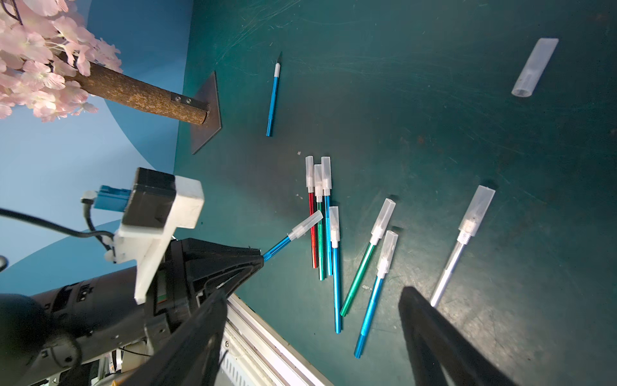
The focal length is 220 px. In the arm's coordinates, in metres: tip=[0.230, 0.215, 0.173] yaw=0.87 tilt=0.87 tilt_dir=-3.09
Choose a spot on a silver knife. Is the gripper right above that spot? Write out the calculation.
Silver knife: pixel (451, 263)
Going straight down, the gripper lands at: (410, 252)
Gap right in the image ≈ 0.034 m
Gap up in the image ≈ -0.006 m
Image right, in the arm's axes = (cos(yaw), sin(yaw)) = (cos(0.87), sin(0.87)) = (0.645, 0.764)
Image up, in the arm's axes = (-sin(yaw), cos(yaw)) = (-0.764, 0.645)
Move = gap right · image right + gap up · image up = 0.034 · (0.645, 0.764) + (-0.006) · (-0.764, 0.645) = (0.027, 0.022) m
Target = tip + move = (0.230, 0.215) + (0.027, 0.022) = (0.257, 0.237) m
Distance to move = √(0.027² + 0.022²) = 0.035 m
Lined up (within 0.02 m)? 0.035 ≥ 0.02, so no
